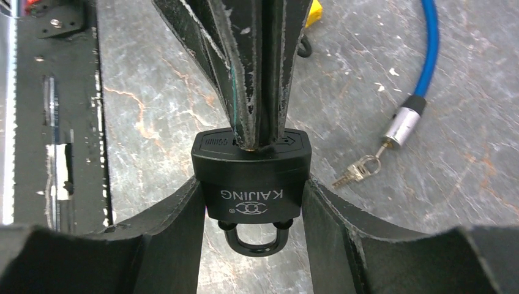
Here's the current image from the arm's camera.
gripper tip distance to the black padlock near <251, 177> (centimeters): 2.9
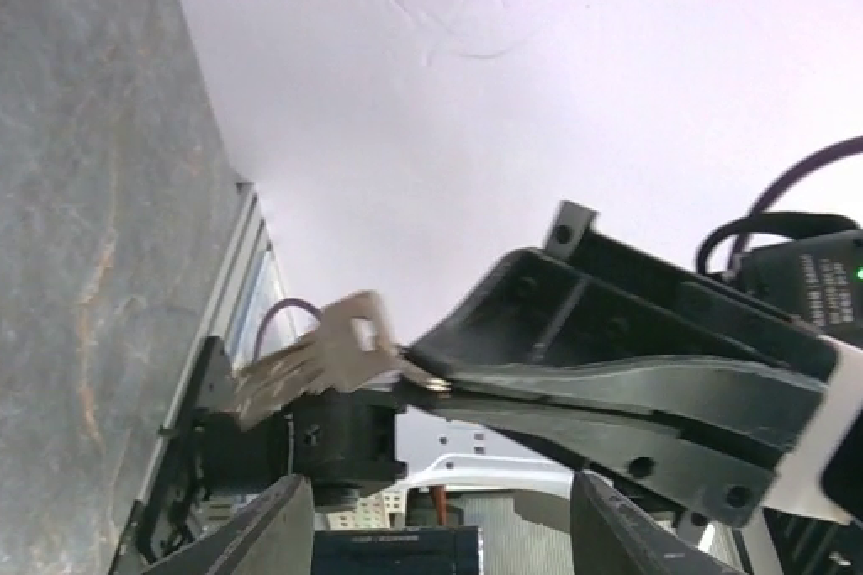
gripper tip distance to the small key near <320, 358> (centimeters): 4.0
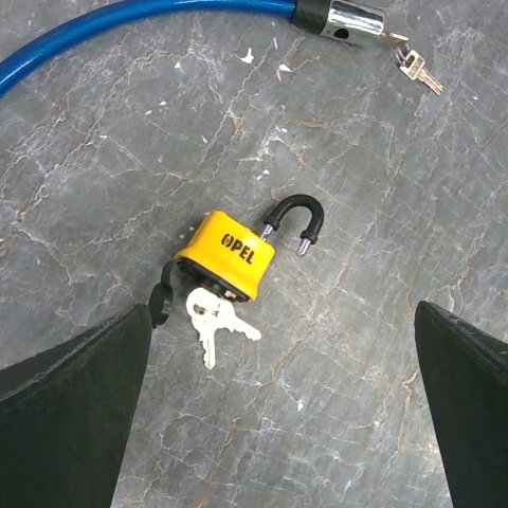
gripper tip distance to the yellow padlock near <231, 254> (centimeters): 11.3
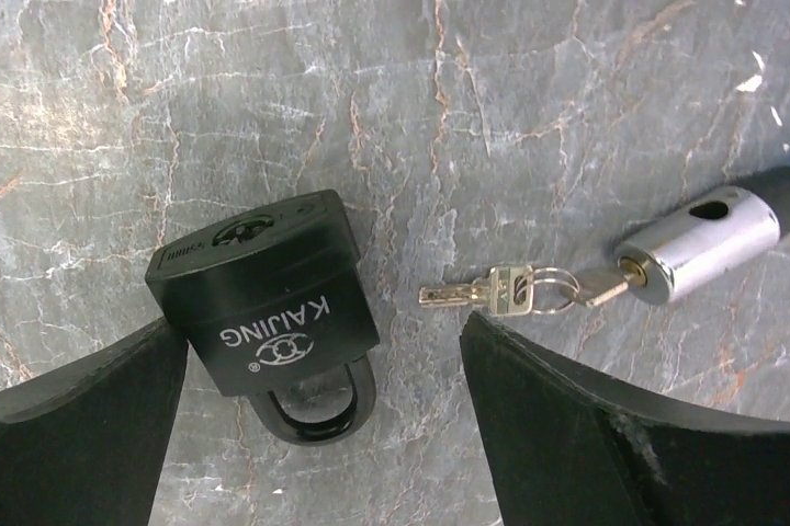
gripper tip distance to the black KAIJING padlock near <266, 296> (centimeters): 2.9
